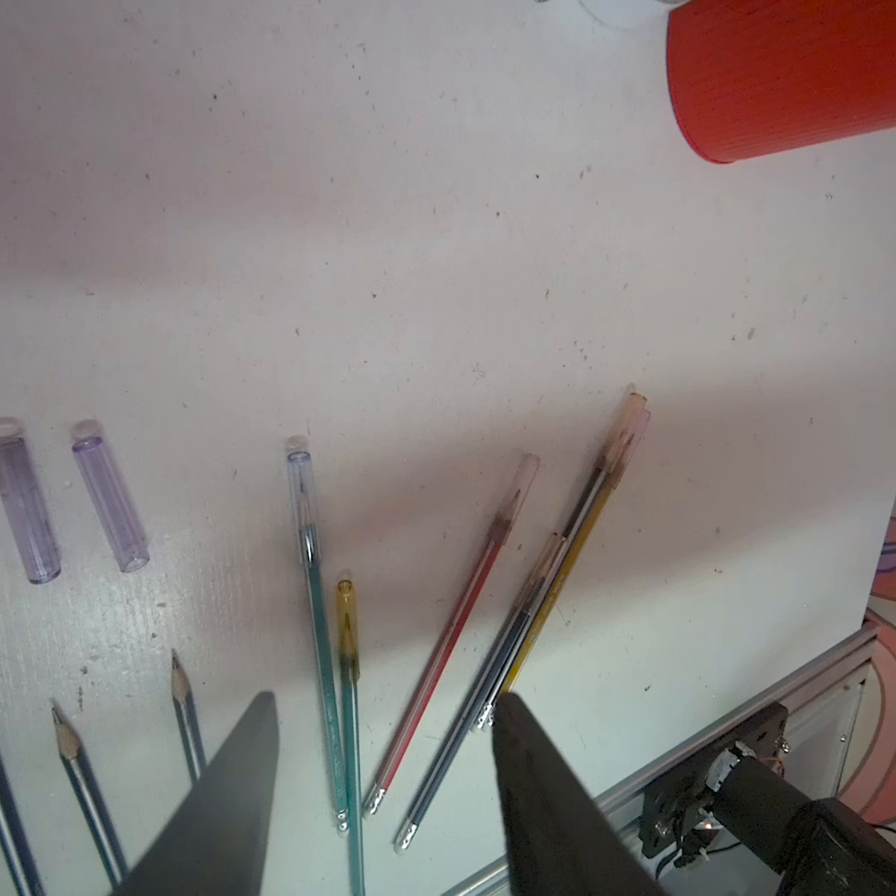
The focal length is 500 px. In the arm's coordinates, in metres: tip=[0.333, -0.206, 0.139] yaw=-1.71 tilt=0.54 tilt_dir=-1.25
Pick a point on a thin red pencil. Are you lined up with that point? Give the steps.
Thin red pencil: at (509, 511)
Where the gripper would land: (239, 504)
Offset right in the image ≈ 0.138 m
Offset up in the image ≈ -0.026 m
Image right, in the arm's axes = (cos(yaw), sin(yaw)) = (cos(-1.71), sin(-1.71)) = (-0.139, -0.990)
Image up, in the arm's axes = (-sin(yaw), cos(yaw)) = (0.990, -0.139)
Move = offset right * image right + offset up * image up = 0.138 * (-0.139, -0.990) + (-0.026) * (0.990, -0.139) = (-0.045, -0.133) m
Goal = tip + move = (0.333, -0.206) + (-0.045, -0.133) = (0.288, -0.339) m
Distance to move = sqrt((-0.045)^2 + (-0.133)^2) = 0.140 m
Lined up (within 0.02 m)? 0.140 >= 0.02, so no
